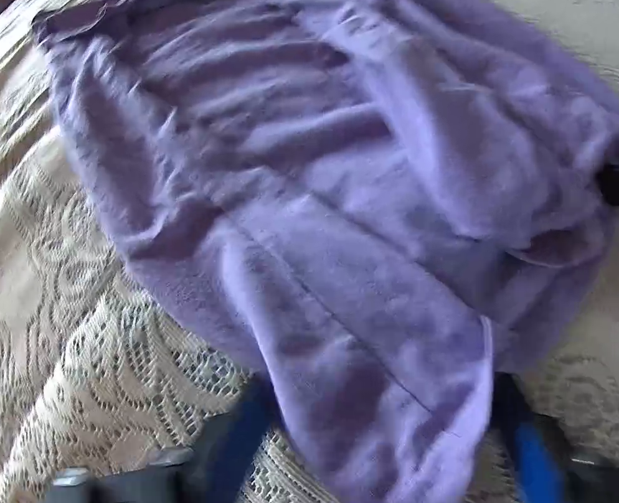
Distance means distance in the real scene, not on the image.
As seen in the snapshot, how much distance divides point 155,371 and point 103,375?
0.098ft

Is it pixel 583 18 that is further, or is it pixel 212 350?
pixel 583 18

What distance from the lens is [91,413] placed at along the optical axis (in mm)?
141

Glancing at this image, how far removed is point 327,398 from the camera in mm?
111

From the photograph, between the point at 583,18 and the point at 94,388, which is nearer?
the point at 94,388

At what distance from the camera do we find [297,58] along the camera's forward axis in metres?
0.189

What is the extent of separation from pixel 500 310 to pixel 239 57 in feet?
0.613

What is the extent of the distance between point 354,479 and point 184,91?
203 millimetres

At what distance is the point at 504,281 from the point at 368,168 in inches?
2.68

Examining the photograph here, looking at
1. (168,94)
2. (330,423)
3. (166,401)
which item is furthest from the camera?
(168,94)

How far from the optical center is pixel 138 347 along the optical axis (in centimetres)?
14.9

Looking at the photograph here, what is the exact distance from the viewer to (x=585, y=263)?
0.126 meters

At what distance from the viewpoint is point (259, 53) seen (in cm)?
19.6

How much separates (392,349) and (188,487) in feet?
0.241

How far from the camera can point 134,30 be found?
0.810 ft

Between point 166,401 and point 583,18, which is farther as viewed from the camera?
point 583,18

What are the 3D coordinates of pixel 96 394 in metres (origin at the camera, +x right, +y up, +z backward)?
(-0.098, -0.060, -0.144)

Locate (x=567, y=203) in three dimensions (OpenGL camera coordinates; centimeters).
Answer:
(9.7, 2.0, -12.2)

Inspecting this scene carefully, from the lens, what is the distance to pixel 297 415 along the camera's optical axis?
110 mm

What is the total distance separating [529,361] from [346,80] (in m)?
0.148

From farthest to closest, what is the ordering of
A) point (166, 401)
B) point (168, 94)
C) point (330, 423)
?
point (168, 94) > point (166, 401) > point (330, 423)

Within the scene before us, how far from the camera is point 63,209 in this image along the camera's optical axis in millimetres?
193

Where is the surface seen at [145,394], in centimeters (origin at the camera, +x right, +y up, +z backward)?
(-7.0, -5.6, -14.0)
